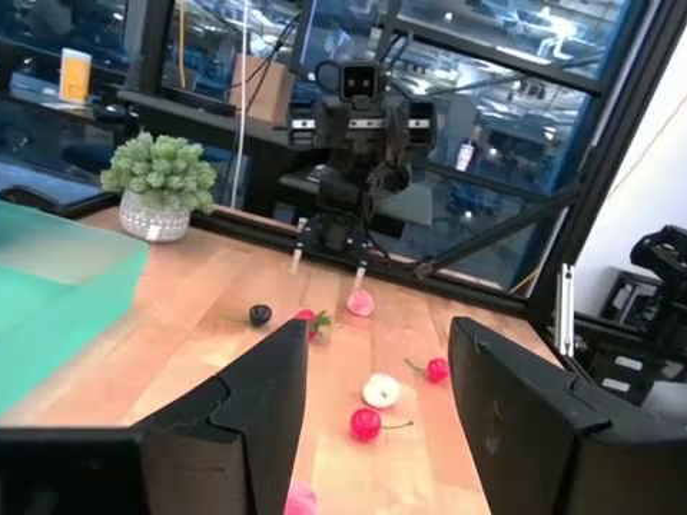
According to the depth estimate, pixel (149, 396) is thirty-six centimetres from the camera.
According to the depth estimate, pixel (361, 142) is fifty-nine centimetres from the camera.
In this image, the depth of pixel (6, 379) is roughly twenty-nine centimetres.
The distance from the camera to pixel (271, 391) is seven centimetres.
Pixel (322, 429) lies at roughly thirty-eight centimetres from the camera.
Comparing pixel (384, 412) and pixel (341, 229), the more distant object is pixel (341, 229).
